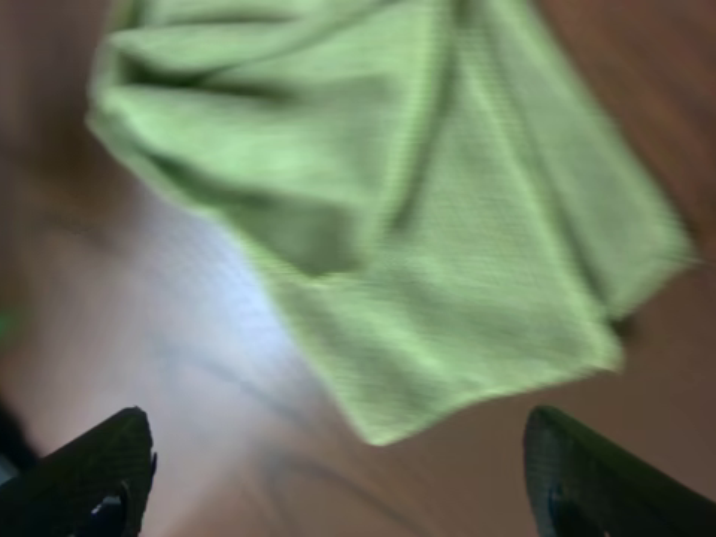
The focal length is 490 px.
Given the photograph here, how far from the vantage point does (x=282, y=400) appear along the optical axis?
27.0 cm

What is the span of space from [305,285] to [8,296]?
222 millimetres

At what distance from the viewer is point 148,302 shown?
278mm

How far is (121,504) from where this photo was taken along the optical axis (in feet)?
0.265

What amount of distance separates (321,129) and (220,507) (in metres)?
0.247

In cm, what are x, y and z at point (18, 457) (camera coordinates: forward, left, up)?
(35.0, 25.7, -14.3)

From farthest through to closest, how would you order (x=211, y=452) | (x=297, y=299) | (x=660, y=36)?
(x=211, y=452) → (x=297, y=299) → (x=660, y=36)

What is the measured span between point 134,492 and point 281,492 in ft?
0.738

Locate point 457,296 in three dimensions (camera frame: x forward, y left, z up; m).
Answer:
(0.224, -0.045, -0.013)

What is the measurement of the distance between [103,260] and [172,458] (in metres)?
0.136

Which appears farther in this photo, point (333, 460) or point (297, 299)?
point (333, 460)

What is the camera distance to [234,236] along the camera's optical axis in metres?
0.241

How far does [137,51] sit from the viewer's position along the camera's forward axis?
0.769 ft

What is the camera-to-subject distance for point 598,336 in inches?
8.22

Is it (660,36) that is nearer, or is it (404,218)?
(660,36)

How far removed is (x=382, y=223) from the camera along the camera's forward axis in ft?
0.735

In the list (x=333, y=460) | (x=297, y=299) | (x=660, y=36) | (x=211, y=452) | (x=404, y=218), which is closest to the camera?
(x=660, y=36)

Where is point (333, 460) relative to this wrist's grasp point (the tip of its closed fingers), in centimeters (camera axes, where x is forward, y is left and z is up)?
(17.6, 0.8, -7.3)

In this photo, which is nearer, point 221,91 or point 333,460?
point 221,91

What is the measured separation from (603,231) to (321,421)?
0.168 meters

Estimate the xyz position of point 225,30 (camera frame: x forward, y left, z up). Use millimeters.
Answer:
(220, 61, 110)

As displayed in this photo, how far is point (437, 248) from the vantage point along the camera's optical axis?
22.0 centimetres

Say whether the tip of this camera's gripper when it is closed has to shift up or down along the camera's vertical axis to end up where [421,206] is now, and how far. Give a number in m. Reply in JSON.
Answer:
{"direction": "up", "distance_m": 0.062}

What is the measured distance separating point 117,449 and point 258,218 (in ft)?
0.565

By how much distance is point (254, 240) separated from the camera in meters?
0.236

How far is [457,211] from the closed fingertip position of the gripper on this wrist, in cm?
14.1

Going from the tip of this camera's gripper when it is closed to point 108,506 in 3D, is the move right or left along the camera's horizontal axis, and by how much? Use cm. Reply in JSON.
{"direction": "left", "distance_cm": 3.6}
